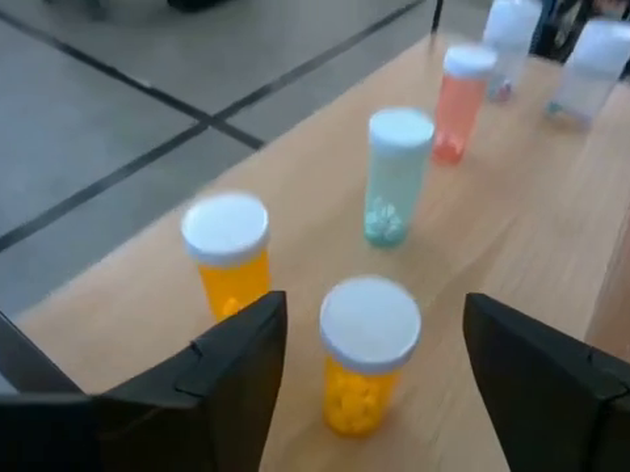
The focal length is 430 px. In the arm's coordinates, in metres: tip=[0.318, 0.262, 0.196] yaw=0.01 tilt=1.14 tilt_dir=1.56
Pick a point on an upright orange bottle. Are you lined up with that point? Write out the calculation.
Upright orange bottle: pixel (364, 353)
Spot straight below the gripper: (383, 320)
Error right in the image ≈ -0.005 m
Error up in the image ≈ -0.009 m
Image right, in the arm's axes = (cos(yaw), sin(yaw)) = (cos(0.01), sin(0.01)) = (1.000, 0.010)
Image up, in the arm's axes = (-sin(yaw), cos(yaw)) = (-0.010, 1.000)
Move = error right * image right + error up * image up = -0.005 * (1.000, 0.010) + (-0.009) * (-0.010, 1.000) = (-0.005, -0.009) m
Goal = tip + move = (0.318, 0.262) + (-0.005, -0.009) = (0.313, 0.253) m
Distance to move = sqrt((-0.005)^2 + (-0.009)^2) = 0.010 m
Lined up (within 0.02 m)? 0.010 < 0.02, so yes
